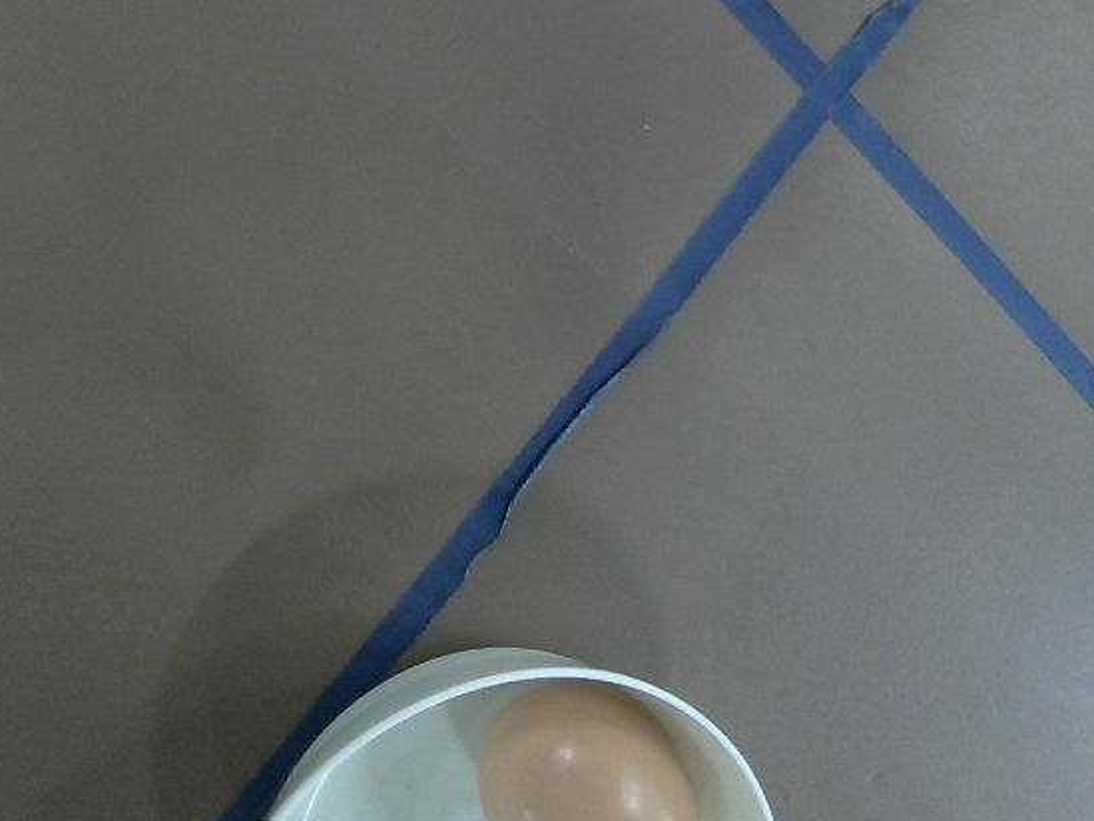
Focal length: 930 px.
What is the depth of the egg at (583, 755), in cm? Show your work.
True size ≈ 4.6 cm
Opposite edges: (483, 755), (676, 755)
Size in the image = 676 - 483 = 193 px
Distance = focal length × true size / size in the image = 930 × 4.6 / 193 = 22.2 cm
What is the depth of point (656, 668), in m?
0.243
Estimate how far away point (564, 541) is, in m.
0.233
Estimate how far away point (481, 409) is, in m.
0.224
